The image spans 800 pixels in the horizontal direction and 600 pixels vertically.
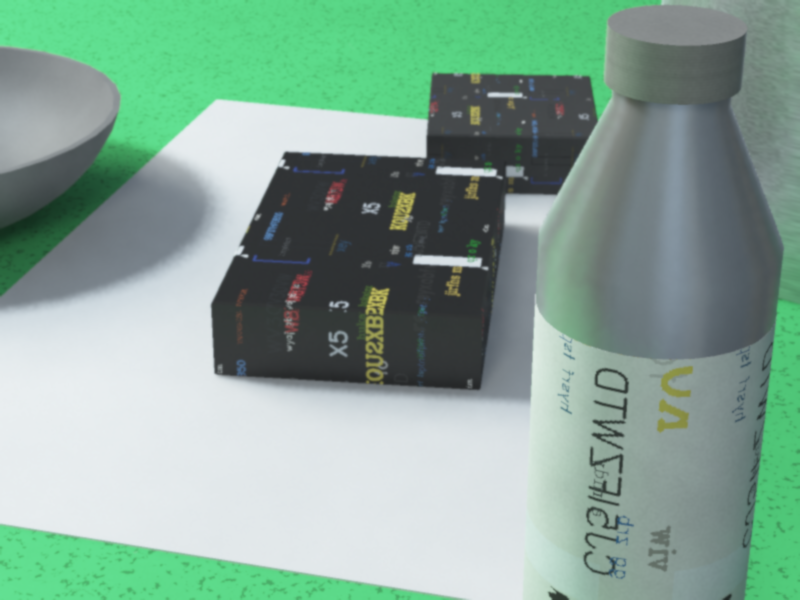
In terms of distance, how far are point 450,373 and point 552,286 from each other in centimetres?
18.0

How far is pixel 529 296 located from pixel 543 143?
0.10 meters

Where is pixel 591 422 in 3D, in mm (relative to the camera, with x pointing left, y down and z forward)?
(-43, 28, 385)

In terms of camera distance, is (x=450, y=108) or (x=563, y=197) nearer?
(x=563, y=197)

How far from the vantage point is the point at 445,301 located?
55.9 centimetres

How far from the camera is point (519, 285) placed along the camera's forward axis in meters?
0.63

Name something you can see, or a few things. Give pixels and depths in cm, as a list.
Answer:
- bottle (653, 329): 36.9 cm

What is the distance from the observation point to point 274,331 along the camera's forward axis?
56.0cm

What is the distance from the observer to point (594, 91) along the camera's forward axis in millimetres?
834

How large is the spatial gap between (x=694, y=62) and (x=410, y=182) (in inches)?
11.85

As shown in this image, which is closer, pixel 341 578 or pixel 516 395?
pixel 341 578

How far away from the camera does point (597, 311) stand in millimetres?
373

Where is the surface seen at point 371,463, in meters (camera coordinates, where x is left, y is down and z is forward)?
(0.009, 0.050, 0.520)

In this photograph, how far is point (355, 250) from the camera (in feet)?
1.95

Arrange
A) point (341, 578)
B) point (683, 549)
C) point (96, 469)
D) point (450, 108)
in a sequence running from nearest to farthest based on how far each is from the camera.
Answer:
point (683, 549), point (341, 578), point (96, 469), point (450, 108)

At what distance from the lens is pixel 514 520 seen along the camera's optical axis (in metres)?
0.49

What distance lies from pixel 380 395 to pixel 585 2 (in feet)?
1.55

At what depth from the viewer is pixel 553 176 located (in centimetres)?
70.8
